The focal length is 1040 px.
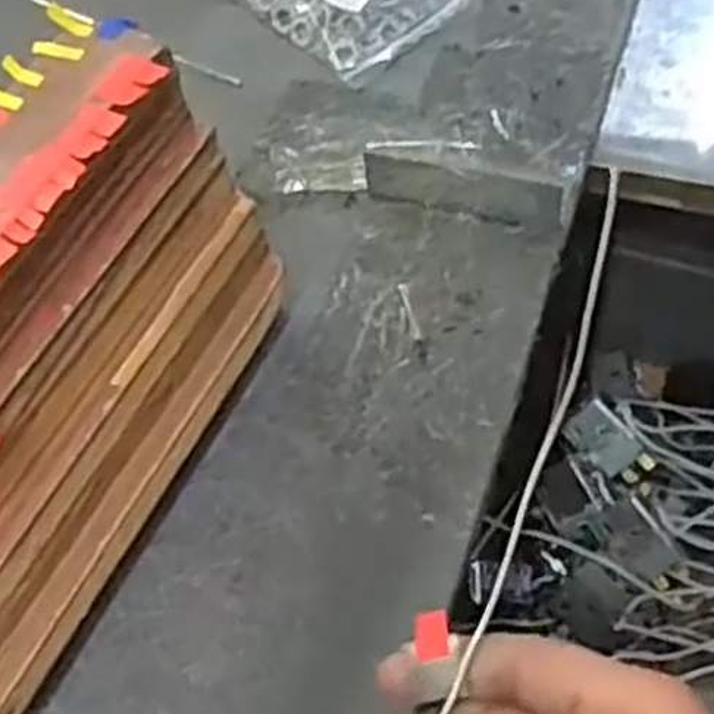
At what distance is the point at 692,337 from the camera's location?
82.6cm

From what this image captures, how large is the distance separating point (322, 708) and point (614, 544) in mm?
296

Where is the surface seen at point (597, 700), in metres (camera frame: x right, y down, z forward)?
(0.067, 0.096, 0.299)

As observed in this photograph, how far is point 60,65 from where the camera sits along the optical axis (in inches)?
13.11

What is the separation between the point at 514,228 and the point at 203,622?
0.21 metres

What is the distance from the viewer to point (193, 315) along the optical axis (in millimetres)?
369

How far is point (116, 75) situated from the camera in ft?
1.07

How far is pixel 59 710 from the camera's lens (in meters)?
0.36

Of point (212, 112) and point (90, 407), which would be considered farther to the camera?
point (212, 112)

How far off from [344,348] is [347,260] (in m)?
0.04

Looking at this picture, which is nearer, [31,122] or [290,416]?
[31,122]

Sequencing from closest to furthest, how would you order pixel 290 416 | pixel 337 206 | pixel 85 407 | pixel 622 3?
1. pixel 85 407
2. pixel 290 416
3. pixel 337 206
4. pixel 622 3

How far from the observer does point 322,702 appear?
1.131 feet

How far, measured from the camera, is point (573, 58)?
49.7cm

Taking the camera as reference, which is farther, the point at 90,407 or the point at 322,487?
the point at 322,487

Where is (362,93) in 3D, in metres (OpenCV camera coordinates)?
(0.002, -0.128, 0.497)

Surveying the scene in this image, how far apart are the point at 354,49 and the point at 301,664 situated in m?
0.30

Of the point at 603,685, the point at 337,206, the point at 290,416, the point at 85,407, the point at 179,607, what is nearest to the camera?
the point at 603,685

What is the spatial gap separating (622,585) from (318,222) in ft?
0.85

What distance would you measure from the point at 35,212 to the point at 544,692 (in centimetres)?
20.2

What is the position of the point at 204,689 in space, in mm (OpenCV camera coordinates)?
(-51, 112, 353)

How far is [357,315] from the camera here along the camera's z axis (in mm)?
429

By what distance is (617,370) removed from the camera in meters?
0.79
